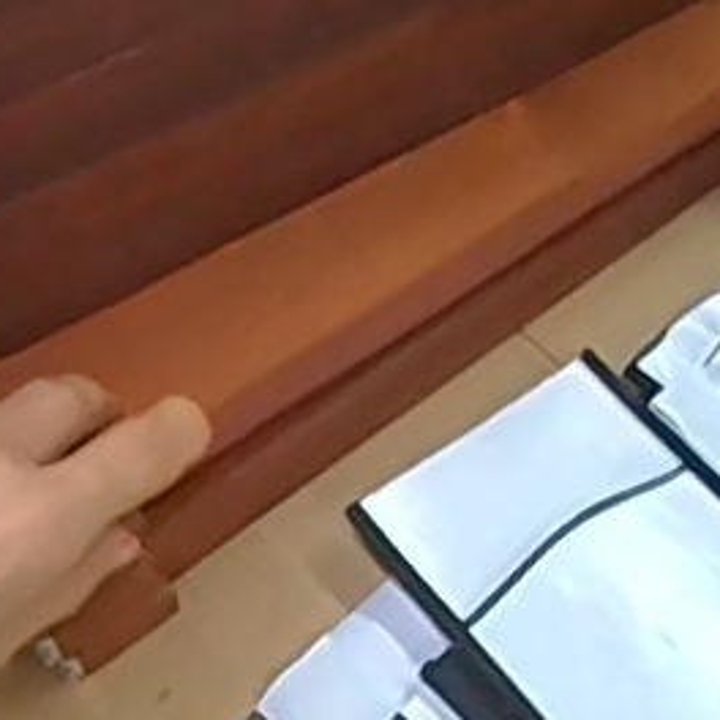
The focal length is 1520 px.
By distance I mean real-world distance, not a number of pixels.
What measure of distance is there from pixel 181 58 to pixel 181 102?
1.4cm

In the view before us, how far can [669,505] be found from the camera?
0.453 m

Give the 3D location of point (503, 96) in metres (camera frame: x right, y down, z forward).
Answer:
(0.047, -0.086, 0.500)

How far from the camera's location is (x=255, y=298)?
1.479 feet

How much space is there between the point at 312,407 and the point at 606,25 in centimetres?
17.0

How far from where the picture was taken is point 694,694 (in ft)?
1.376

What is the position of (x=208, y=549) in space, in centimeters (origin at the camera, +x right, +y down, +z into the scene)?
(-4.5, 5.7, 45.2)

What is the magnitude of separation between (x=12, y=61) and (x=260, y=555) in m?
0.171

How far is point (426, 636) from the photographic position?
0.431m

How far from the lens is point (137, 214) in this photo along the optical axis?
433mm

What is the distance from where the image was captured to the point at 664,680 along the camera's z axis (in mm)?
422

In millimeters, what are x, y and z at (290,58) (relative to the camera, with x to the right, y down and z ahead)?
(-19, -84, 424)

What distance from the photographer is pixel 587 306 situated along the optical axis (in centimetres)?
51.4

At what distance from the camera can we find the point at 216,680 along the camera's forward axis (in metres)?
0.438

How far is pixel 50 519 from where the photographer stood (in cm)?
33.2

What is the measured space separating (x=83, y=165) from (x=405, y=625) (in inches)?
6.20
